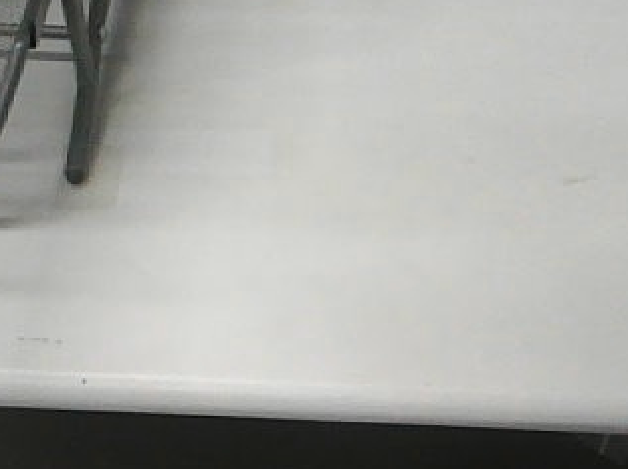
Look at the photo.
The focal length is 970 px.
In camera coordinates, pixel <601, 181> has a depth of 482 mm.
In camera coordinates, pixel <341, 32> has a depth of 544 mm.
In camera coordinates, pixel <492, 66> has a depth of 529 mm.
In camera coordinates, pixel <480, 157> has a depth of 491 mm.
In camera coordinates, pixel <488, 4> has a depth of 558 mm.
